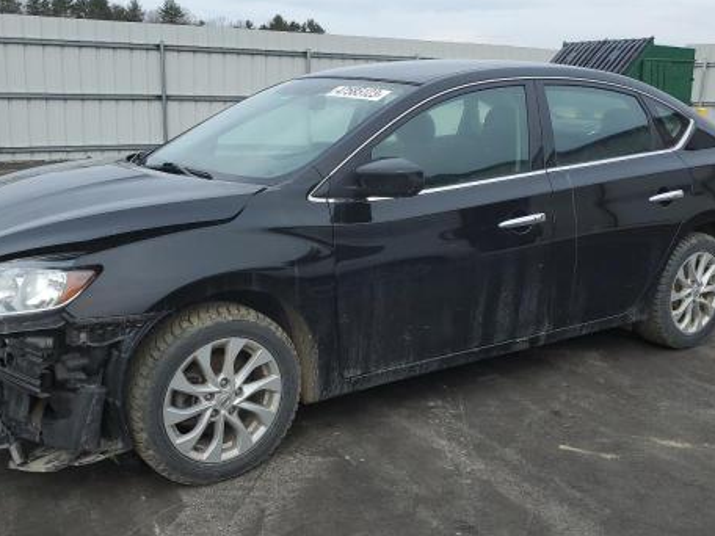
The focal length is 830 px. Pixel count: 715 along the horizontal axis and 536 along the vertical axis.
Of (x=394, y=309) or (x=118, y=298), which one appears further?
(x=394, y=309)

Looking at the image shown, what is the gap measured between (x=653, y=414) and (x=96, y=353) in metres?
2.69

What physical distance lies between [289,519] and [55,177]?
6.25ft

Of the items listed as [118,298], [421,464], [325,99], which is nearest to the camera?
[118,298]

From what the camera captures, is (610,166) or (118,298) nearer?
(118,298)

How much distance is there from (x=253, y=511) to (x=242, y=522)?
9 centimetres

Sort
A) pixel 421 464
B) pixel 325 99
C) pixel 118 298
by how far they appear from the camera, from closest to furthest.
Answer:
pixel 118 298
pixel 421 464
pixel 325 99

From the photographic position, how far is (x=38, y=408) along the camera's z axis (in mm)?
3012

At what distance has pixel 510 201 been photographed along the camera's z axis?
157 inches

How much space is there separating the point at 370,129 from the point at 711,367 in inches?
101

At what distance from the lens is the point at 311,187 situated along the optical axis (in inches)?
137

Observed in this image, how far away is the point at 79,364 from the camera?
2.94 meters

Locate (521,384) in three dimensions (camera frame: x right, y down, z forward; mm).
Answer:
(876, 625, 4453)

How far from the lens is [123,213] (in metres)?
3.11

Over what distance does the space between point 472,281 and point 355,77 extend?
4.07ft

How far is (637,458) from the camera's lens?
11.9 feet

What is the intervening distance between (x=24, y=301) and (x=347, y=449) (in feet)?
4.97

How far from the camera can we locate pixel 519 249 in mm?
4028

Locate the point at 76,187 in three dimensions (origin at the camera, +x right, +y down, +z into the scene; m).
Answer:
(-1.21, -0.35, 3.56)

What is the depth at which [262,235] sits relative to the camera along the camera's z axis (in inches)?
130

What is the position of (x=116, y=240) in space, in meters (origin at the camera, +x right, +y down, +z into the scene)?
(-0.88, -0.10, 3.03)

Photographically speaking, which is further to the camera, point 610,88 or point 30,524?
point 610,88

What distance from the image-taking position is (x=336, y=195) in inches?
138
